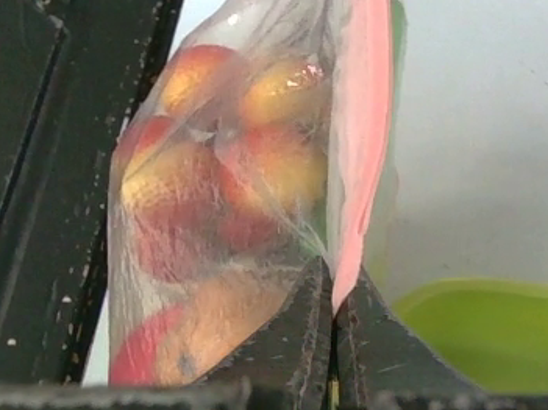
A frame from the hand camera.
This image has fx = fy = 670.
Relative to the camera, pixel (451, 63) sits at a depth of 512 millimetres.
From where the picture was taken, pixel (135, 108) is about 475 millimetres away.
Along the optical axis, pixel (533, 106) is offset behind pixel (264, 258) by 324 millimetres.
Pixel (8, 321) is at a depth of 418 millimetres.
